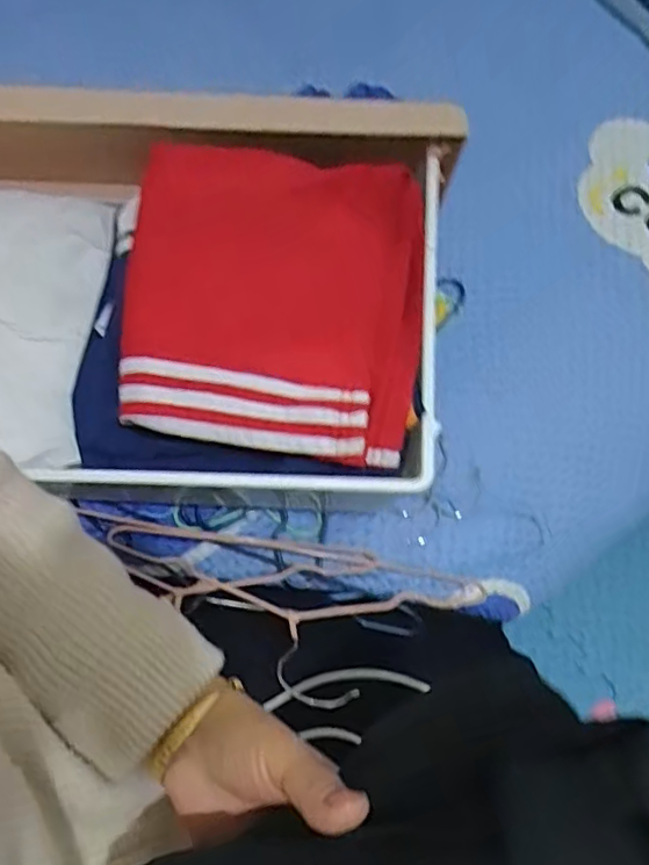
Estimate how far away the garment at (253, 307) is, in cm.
46.7
